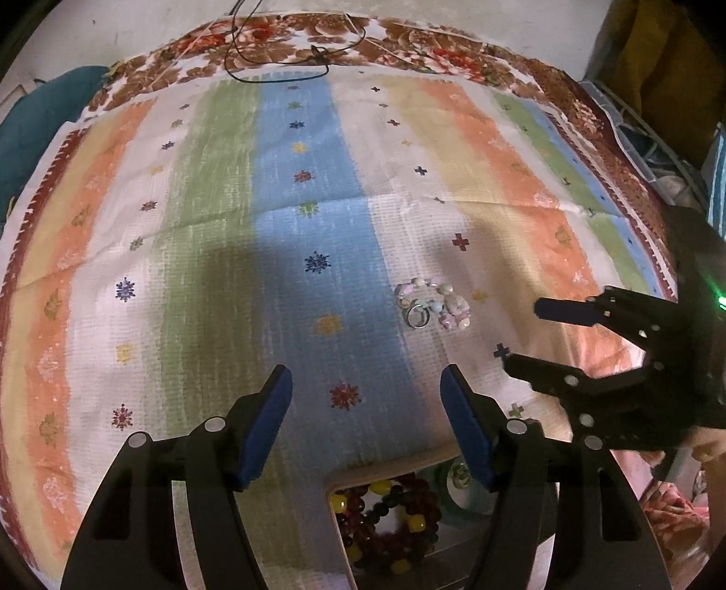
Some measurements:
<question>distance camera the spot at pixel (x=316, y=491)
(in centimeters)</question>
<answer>16.5 centimeters</answer>
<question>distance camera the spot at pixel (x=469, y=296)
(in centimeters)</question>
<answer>25.4 centimeters</answer>
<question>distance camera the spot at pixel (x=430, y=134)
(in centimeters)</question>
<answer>36.9 centimeters</answer>
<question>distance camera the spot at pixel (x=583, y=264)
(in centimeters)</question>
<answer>31.3 centimeters</answer>
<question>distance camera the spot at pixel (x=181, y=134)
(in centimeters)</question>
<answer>30.4 centimeters</answer>
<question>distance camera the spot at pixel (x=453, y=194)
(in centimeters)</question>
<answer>31.0 centimeters</answer>
